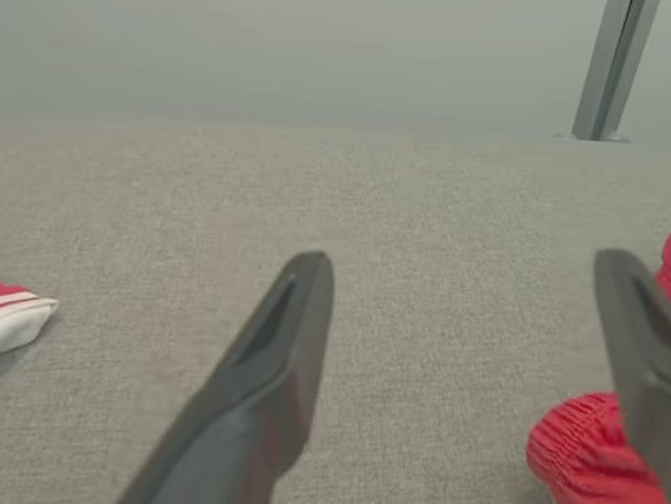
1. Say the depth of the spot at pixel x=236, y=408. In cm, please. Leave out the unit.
8.0
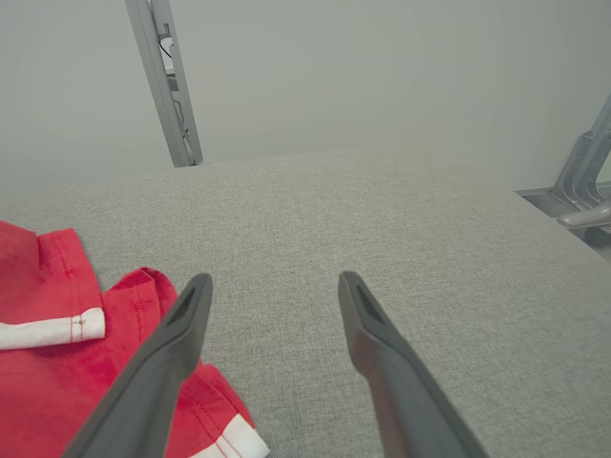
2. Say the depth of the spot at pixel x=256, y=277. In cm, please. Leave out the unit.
22.6
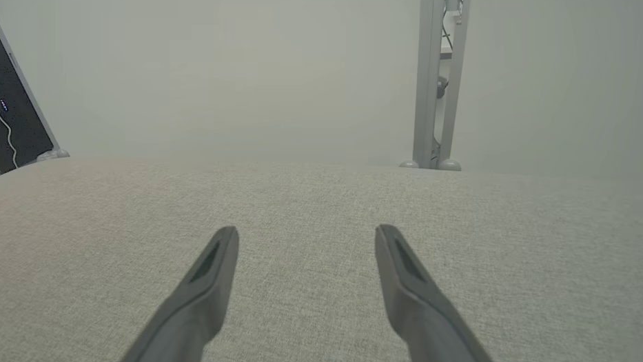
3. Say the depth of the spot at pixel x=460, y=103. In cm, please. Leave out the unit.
58.2
